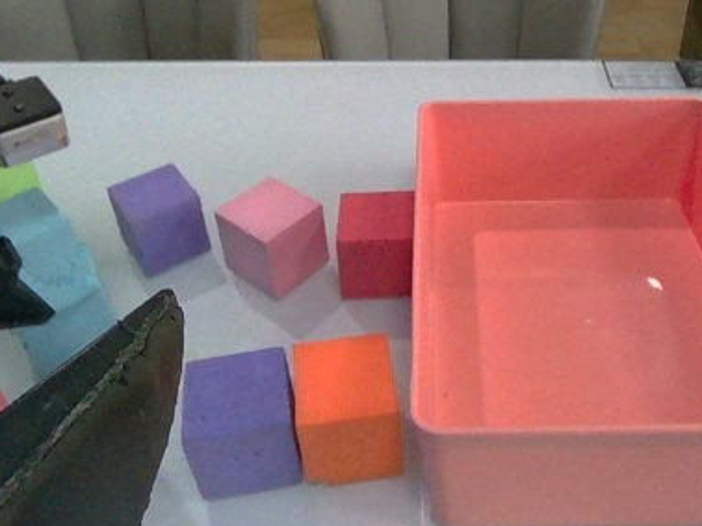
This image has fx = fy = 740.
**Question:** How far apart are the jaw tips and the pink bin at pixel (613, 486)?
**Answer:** 33.5 centimeters.

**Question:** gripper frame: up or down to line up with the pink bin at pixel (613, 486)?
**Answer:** Down.

